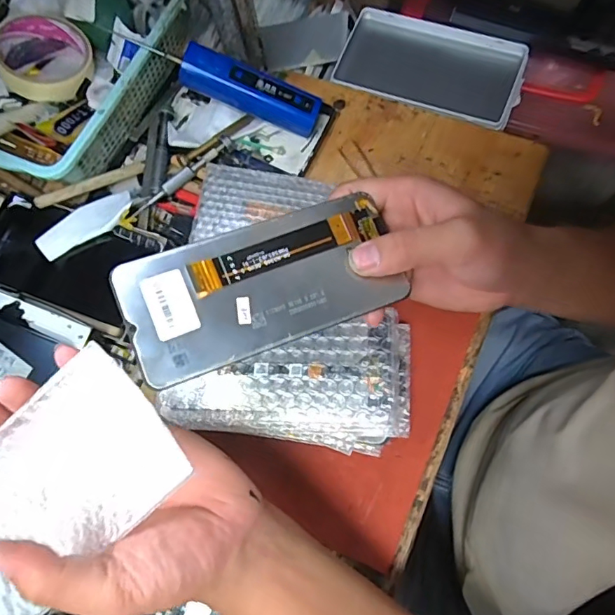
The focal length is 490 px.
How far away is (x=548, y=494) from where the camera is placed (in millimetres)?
359

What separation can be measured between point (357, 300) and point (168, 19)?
0.351m

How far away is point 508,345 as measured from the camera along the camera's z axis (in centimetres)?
57.7

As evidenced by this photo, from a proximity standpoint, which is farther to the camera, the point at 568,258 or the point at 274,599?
the point at 568,258

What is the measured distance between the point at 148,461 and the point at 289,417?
118 mm

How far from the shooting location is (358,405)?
0.344 meters

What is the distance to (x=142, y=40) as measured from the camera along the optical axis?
45.3 cm

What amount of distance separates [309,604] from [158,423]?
0.131 meters

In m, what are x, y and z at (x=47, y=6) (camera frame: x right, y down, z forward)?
(-0.254, -0.294, 0.484)

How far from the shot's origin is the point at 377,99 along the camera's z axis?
0.495 meters

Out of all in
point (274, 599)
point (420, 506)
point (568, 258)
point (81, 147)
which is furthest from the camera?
point (81, 147)

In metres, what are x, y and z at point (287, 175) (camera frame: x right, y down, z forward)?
(-0.019, -0.123, 0.460)

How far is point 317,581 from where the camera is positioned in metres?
0.279

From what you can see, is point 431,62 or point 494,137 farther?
point 431,62

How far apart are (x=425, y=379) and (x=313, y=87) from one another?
1.041ft

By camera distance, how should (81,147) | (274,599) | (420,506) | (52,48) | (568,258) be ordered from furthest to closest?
(52,48) → (81,147) → (420,506) → (568,258) → (274,599)

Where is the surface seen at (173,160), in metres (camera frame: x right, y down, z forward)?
(-0.131, -0.143, 0.484)

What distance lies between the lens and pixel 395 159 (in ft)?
1.558

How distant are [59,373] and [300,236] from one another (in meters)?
0.150

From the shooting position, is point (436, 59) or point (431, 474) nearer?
point (431, 474)

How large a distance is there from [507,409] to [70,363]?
0.415 m

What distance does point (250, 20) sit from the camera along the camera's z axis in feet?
1.488

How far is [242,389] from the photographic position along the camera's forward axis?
1.159ft
